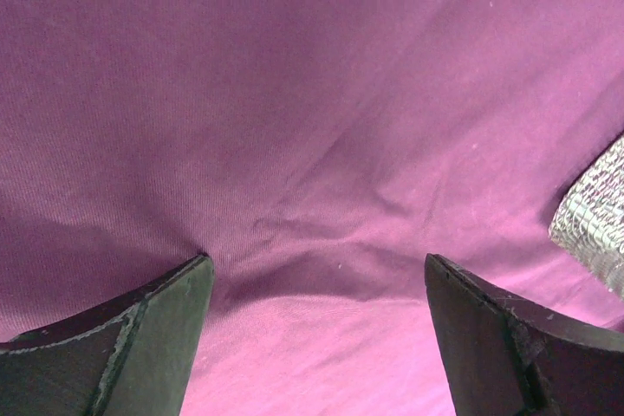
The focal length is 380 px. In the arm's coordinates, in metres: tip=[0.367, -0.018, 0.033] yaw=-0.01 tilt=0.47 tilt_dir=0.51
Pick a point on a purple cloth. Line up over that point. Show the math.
Purple cloth: pixel (313, 139)
Where the gripper would land: (302, 235)
Gap right in the image ≈ 0.005 m
Gap up in the image ≈ 0.044 m
Image right, in the arm's axes = (cos(yaw), sin(yaw)) = (cos(-0.01), sin(-0.01)) = (1.000, -0.010)
Image up, in the arm's axes = (-sin(yaw), cos(yaw)) = (0.010, 1.000)
Move = gap right × image right + gap up × image up = 0.005 × (1.000, -0.010) + 0.044 × (0.010, 1.000) = (0.005, 0.044) m
New position = tip + move = (0.367, -0.018) + (0.005, 0.044) = (0.372, 0.026) m
Distance to move = √(0.005² + 0.044²) = 0.044 m
Lined up before the move (within 0.02 m)? 0.044 ≥ 0.02, so no
